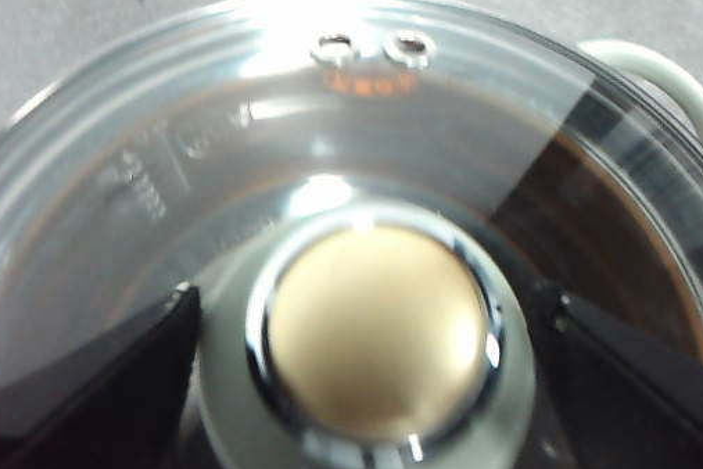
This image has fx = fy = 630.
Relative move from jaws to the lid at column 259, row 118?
Approximately 35mm left, 18mm up and 83mm forward.

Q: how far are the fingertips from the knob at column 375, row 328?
About 21mm straight-line.

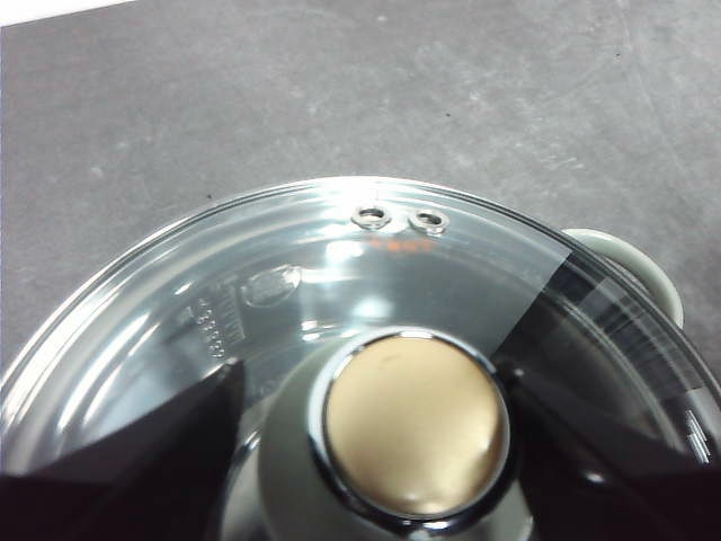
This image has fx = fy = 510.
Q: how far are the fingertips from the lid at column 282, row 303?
About 87mm straight-line.

